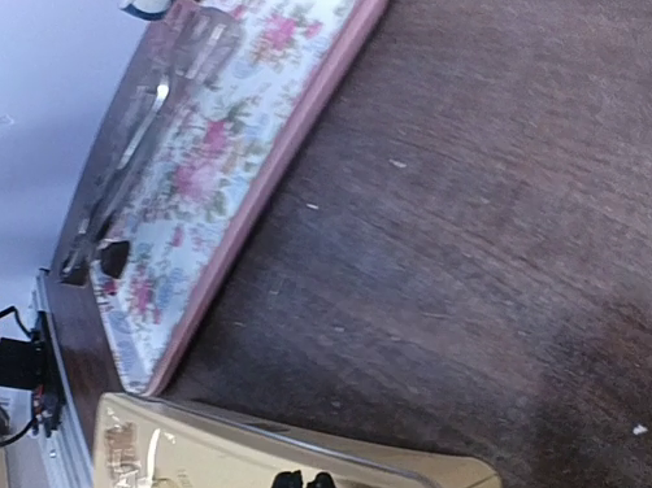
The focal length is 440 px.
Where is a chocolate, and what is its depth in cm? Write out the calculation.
Position in the image: (113, 257)
Endpoints: (109, 276), (116, 241)
Apparent span = sqrt((116 - 109)^2 + (276 - 241)^2) = 36 px
Real span: about 2.9 cm
Depth = focal length * real span / apparent span = 440 * 2.9 / 36 = 35.4 cm
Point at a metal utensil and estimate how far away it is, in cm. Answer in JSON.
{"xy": [155, 95], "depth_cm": 29.9}
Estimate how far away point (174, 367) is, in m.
0.25
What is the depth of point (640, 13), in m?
0.11
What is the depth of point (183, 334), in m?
0.24
